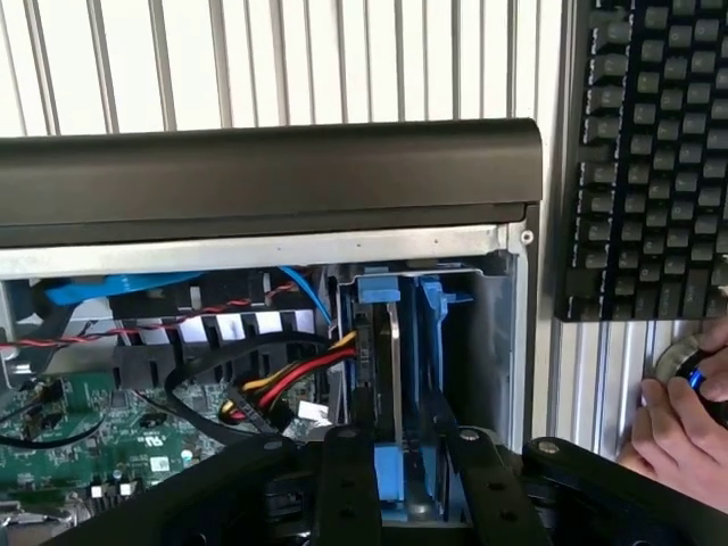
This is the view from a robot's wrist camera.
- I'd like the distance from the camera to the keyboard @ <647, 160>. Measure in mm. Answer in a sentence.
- That's 300 millimetres.
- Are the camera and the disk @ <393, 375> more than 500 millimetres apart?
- no
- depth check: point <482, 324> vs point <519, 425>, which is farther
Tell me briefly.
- point <482, 324>
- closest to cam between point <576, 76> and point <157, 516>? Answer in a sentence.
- Point <157, 516> is nearer the lens.
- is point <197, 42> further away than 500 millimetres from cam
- no
